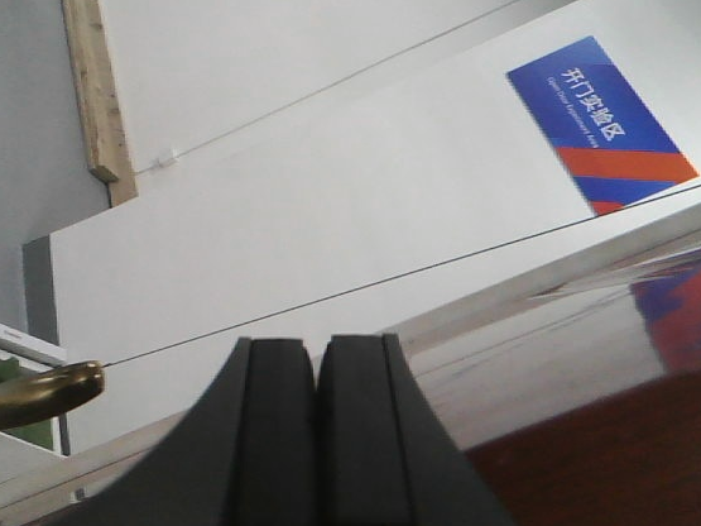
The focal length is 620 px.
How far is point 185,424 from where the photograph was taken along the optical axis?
9.1cm

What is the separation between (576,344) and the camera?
0.833 ft

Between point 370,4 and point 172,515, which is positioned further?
point 370,4

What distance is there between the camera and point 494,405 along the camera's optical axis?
220mm

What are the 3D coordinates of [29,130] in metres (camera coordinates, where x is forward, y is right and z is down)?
(2.610, -1.375, -0.565)

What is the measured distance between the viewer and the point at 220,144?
2.912 m

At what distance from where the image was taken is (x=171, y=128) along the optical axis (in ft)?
9.972

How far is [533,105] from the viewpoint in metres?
1.989

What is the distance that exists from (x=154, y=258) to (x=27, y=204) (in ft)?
2.194

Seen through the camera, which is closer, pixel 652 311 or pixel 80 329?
pixel 652 311

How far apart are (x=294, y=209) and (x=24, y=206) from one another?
3.677 feet

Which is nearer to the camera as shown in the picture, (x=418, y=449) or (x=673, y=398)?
(x=418, y=449)

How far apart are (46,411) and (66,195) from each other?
103.37 inches

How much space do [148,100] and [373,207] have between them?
5.629ft

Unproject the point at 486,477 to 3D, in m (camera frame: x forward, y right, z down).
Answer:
(0.183, 0.038, 0.060)

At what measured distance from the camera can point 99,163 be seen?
2931 mm

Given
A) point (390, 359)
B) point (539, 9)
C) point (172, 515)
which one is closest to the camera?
point (172, 515)

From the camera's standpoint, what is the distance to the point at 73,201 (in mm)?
2730

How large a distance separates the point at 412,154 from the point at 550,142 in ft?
1.381

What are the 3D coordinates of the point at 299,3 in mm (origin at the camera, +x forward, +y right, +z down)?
(3085, -253, -1307)

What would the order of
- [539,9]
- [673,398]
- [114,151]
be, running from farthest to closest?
[114,151] → [539,9] → [673,398]

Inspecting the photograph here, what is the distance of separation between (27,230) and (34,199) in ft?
0.587

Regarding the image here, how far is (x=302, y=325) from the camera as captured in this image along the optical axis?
1839 mm
